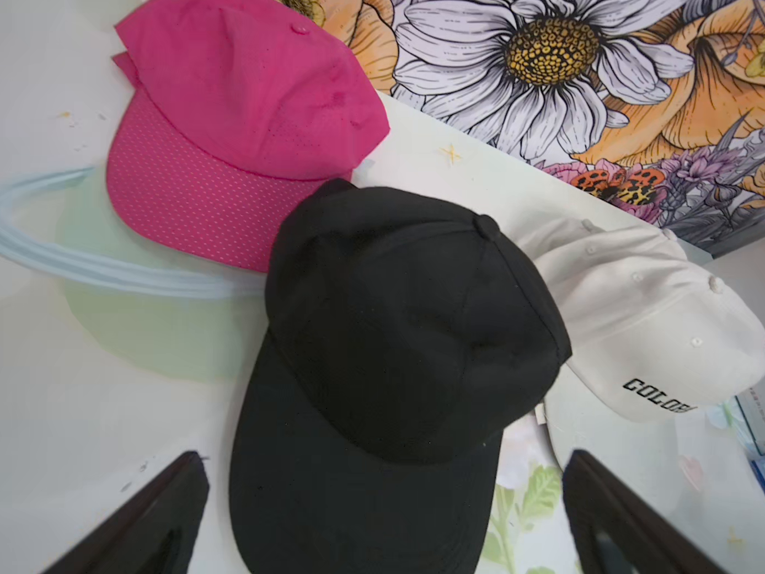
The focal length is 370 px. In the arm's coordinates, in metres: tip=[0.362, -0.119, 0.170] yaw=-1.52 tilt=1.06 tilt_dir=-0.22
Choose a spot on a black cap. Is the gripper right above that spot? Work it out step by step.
Black cap: pixel (387, 373)
Spot straight below the gripper: (284, 486)
Error right in the image ≈ 0.032 m
Error up in the image ≈ 0.044 m
Image right, in the arm's axes = (cos(yaw), sin(yaw)) = (cos(-1.52), sin(-1.52)) = (0.051, -0.999)
Image up, in the arm's axes = (-sin(yaw), cos(yaw)) = (0.999, 0.051)
Move = error right · image right + error up · image up = 0.032 · (0.051, -0.999) + 0.044 · (0.999, 0.051) = (0.046, -0.030) m
New position = tip + move = (0.362, -0.119) + (0.046, -0.030) = (0.408, -0.149) m
Distance to move = √(0.046² + (-0.030)²) = 0.055 m
Lined up (within 0.02 m)? 0.055 ≥ 0.02, so no
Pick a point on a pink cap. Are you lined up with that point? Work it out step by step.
Pink cap: pixel (242, 114)
Spot straight below the gripper: (284, 486)
Error right in the image ≈ -0.063 m
Error up in the image ≈ 0.212 m
Image right, in the arm's axes = (cos(yaw), sin(yaw)) = (cos(-1.52), sin(-1.52)) = (0.051, -0.999)
Image up, in the arm's axes = (-sin(yaw), cos(yaw)) = (0.999, 0.051)
Move = error right · image right + error up · image up = -0.063 · (0.051, -0.999) + 0.212 · (0.999, 0.051) = (0.209, 0.074) m
New position = tip + move = (0.362, -0.119) + (0.209, 0.074) = (0.571, -0.045) m
Distance to move = √(0.209² + 0.074²) = 0.222 m
Lined up (within 0.02 m)? 0.222 ≥ 0.02, so no
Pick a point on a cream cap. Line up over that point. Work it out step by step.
Cream cap: pixel (643, 320)
Spot straight below the gripper: (284, 486)
Error right in the image ≈ 0.261 m
Error up in the image ≈ 0.110 m
Image right, in the arm's axes = (cos(yaw), sin(yaw)) = (cos(-1.52), sin(-1.52)) = (0.051, -0.999)
Image up, in the arm's axes = (-sin(yaw), cos(yaw)) = (0.999, 0.051)
Move = error right · image right + error up · image up = 0.261 · (0.051, -0.999) + 0.110 · (0.999, 0.051) = (0.123, -0.255) m
New position = tip + move = (0.362, -0.119) + (0.123, -0.255) = (0.485, -0.374) m
Distance to move = √(0.123² + (-0.255)²) = 0.283 m
Already lined up (within 0.02 m)? 0.283 ≥ 0.02, so no
